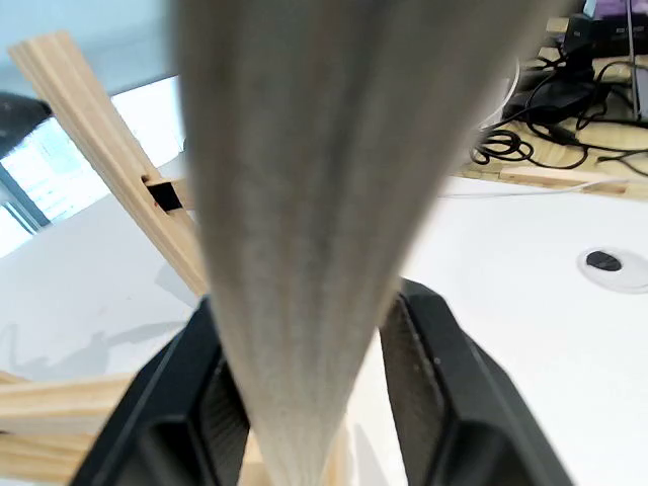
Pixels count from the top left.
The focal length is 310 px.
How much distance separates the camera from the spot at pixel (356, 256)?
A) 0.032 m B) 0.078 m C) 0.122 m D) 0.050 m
D
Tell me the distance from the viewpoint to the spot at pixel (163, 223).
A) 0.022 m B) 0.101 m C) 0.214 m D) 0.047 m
C
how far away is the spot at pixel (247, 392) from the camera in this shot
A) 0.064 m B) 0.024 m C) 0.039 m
A
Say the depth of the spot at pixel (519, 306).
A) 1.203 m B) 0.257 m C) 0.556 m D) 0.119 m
B
